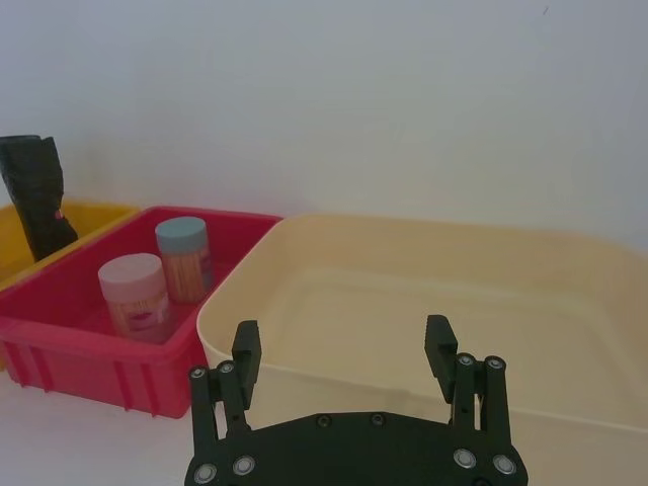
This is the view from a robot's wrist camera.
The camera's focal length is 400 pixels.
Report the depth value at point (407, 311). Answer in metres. 0.410m
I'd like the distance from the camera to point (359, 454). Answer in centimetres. 10.3cm
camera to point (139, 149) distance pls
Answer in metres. 0.491m
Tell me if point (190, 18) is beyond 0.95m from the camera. no
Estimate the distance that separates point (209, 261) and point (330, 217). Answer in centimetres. 14.0cm
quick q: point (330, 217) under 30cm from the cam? no
